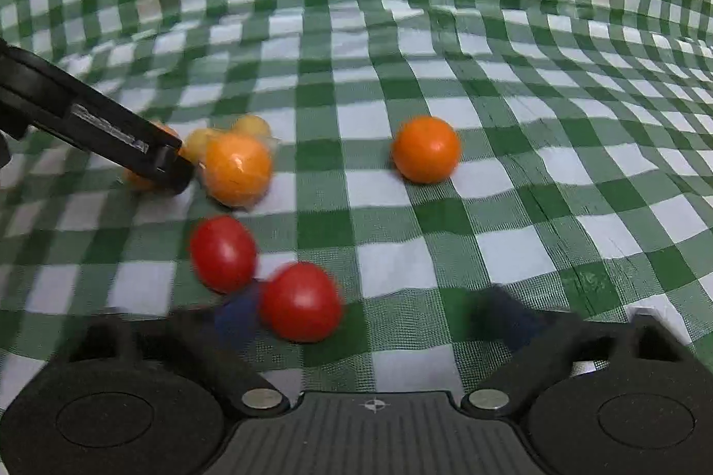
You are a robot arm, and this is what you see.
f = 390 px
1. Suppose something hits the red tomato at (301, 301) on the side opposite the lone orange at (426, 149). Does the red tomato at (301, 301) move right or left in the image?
Right
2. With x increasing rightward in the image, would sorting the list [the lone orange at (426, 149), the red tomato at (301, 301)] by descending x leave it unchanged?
Yes
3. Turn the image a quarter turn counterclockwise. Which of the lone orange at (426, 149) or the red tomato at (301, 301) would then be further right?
The red tomato
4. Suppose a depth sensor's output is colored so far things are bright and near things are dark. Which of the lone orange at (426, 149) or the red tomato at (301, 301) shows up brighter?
The lone orange
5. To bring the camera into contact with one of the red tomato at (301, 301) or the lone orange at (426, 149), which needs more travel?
The lone orange
